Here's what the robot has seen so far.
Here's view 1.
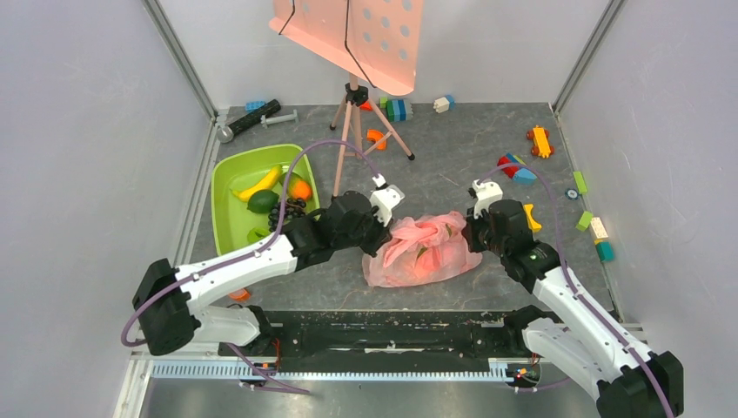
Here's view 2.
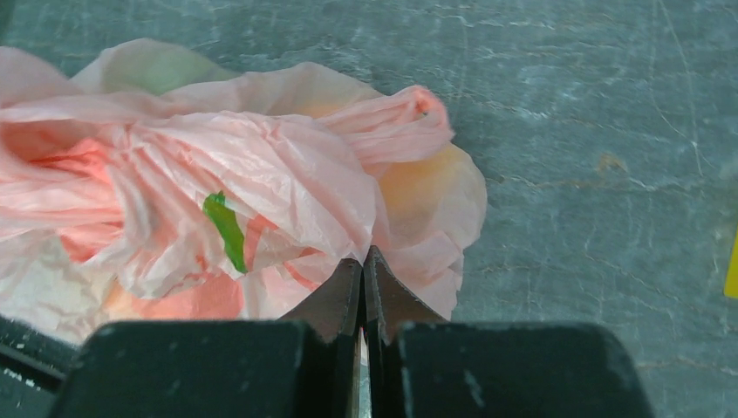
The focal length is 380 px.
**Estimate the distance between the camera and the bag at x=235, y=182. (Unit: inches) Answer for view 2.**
approx. 5.9 inches

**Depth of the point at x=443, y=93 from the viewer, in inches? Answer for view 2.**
approx. 10.1 inches

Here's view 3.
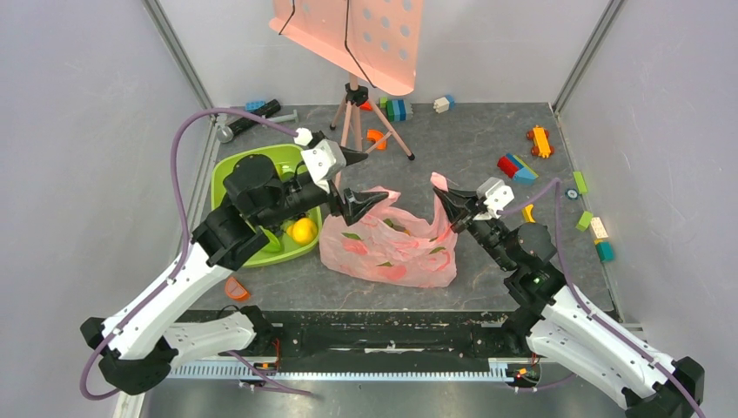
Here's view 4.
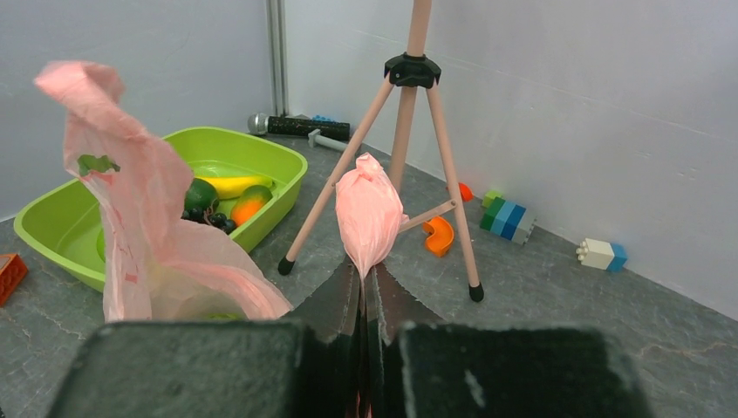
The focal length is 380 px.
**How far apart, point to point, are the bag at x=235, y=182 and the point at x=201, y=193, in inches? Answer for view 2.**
approx. 0.7 inches

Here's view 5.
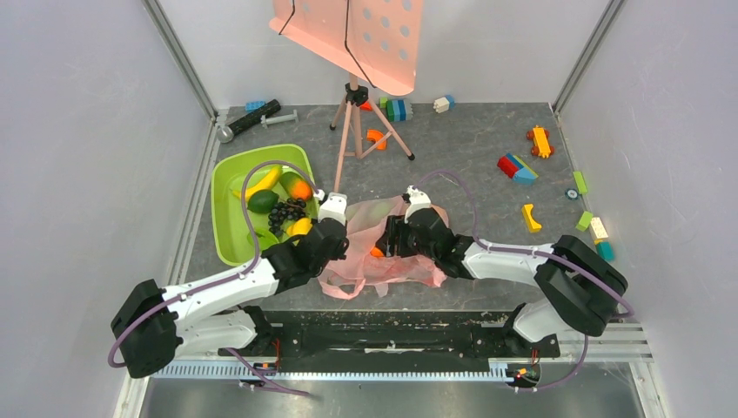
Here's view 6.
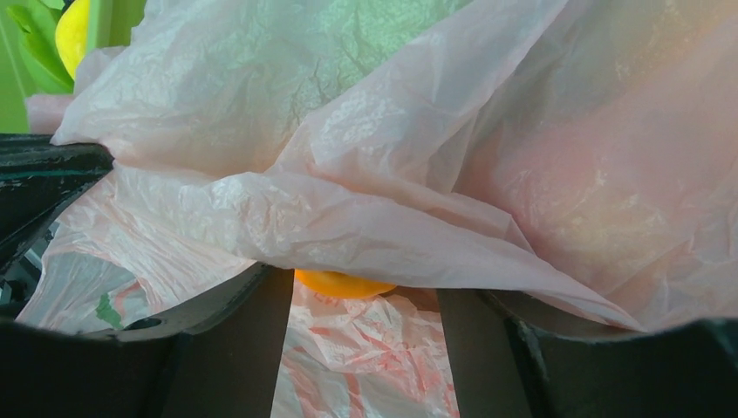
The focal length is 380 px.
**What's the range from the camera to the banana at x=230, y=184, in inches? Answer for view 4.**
approx. 25.2 inches

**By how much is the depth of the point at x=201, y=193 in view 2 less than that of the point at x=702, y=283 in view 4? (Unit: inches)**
15.8 inches

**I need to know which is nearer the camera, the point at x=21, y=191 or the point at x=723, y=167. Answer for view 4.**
the point at x=723, y=167

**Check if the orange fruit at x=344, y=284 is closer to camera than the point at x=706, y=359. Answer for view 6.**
no

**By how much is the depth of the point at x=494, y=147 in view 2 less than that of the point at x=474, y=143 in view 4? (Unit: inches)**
17.5 inches

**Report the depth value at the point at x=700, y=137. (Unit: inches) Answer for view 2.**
approx. 9.5 inches

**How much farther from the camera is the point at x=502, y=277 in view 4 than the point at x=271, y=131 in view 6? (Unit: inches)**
16.9 inches

